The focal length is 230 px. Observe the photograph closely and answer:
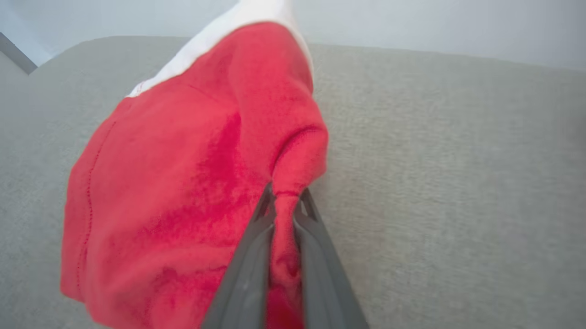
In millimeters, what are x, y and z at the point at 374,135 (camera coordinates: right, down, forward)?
(59, -34, 162)

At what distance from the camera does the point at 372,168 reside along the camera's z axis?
14.7 centimetres

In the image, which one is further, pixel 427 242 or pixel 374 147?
pixel 374 147

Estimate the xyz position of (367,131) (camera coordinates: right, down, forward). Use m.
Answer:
(0.055, -0.037, 0.165)

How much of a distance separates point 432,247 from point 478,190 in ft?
0.15

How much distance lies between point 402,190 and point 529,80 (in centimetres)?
15.4

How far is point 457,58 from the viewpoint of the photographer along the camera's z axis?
7.92 inches

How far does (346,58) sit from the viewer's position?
0.761 feet

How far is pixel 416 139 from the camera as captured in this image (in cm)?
15.3

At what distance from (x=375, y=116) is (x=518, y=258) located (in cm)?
12.1

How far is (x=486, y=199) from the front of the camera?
12.3 centimetres

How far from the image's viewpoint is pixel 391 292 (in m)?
0.11

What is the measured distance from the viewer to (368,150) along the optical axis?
6.11 inches

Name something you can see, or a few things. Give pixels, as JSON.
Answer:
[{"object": "garment", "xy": [182, 182]}]

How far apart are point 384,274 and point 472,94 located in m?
0.16

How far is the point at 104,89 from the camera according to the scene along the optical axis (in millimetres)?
256

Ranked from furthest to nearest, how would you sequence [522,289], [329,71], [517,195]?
[329,71] → [517,195] → [522,289]

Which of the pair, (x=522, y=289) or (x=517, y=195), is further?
(x=517, y=195)
